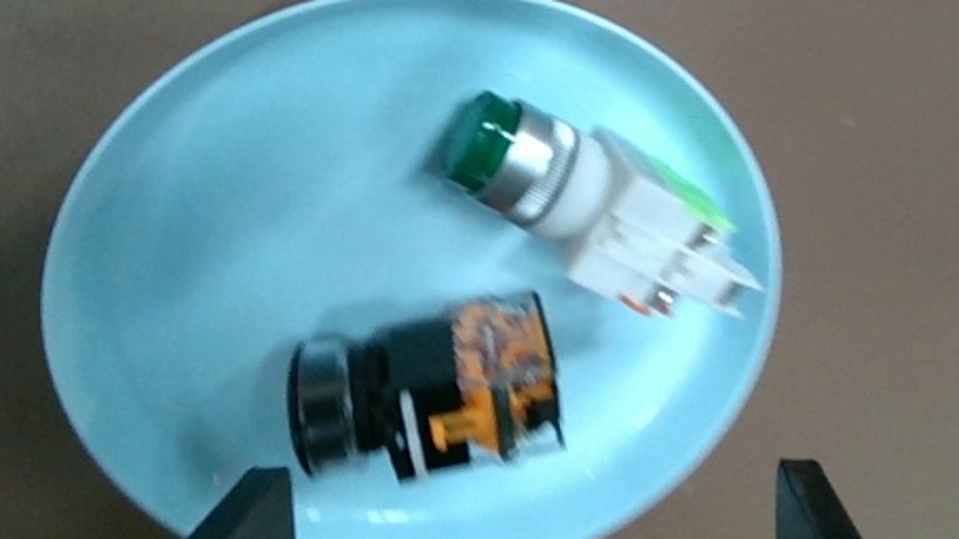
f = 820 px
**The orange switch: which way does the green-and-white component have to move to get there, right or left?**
left

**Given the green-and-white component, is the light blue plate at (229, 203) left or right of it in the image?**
left

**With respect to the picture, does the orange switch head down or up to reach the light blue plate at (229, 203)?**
up

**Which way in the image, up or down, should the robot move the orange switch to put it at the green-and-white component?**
up

